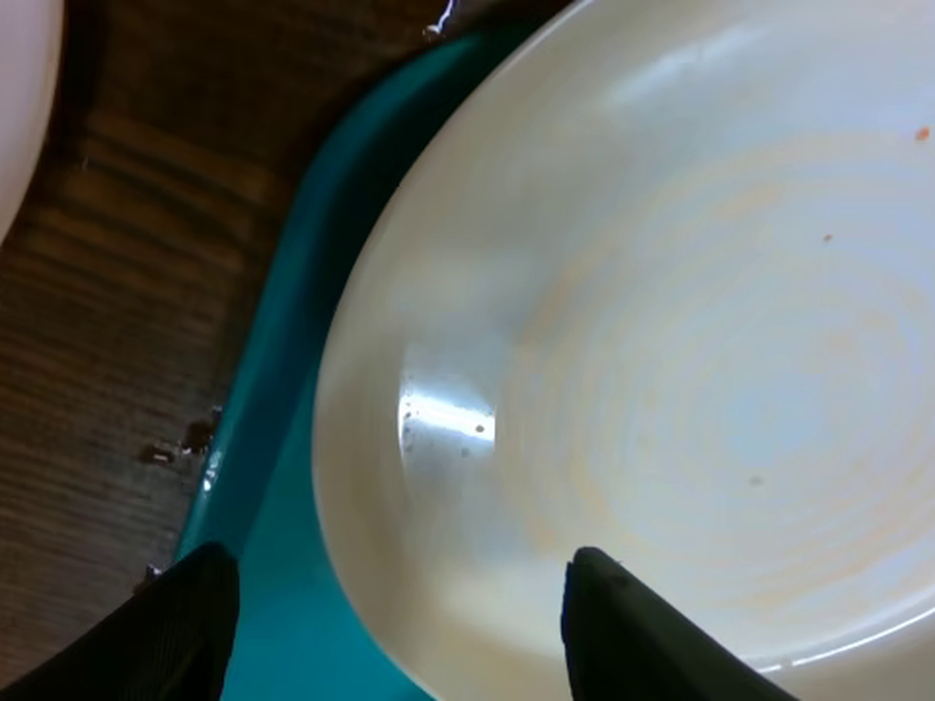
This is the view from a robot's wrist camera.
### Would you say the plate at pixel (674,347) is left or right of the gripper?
Right

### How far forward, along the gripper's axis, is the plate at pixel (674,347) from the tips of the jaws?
~0.047 m

